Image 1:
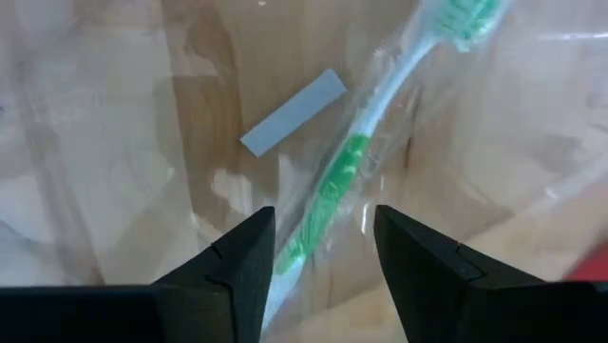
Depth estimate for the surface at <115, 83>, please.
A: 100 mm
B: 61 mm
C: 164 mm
A: 100 mm
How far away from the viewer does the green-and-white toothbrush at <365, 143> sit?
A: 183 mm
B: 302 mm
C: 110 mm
C: 110 mm
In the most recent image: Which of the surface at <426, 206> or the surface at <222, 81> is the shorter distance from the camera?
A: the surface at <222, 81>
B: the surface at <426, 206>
A: the surface at <222, 81>
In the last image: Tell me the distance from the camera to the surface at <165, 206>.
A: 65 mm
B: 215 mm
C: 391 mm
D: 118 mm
D: 118 mm
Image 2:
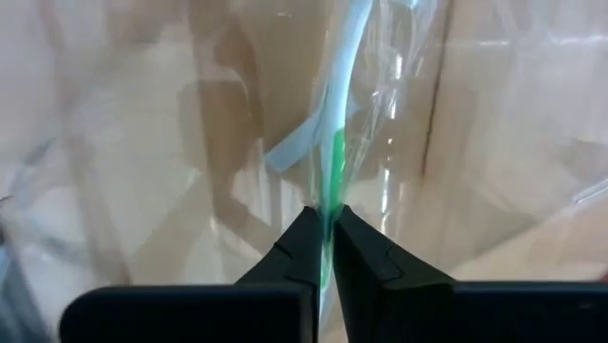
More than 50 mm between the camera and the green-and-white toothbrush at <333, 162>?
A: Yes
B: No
A: Yes
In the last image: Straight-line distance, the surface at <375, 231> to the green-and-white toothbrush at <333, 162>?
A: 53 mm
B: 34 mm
B: 34 mm
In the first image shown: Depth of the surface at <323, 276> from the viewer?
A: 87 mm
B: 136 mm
B: 136 mm
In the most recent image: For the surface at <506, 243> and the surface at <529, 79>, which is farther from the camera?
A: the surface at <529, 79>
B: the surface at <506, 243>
B: the surface at <506, 243>
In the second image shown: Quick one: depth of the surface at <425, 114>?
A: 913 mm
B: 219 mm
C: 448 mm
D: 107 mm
D: 107 mm
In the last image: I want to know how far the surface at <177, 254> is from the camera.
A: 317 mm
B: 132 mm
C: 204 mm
B: 132 mm
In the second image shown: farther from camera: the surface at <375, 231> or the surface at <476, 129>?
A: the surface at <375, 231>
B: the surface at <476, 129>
B: the surface at <476, 129>
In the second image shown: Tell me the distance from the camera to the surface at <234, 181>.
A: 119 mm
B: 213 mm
A: 119 mm
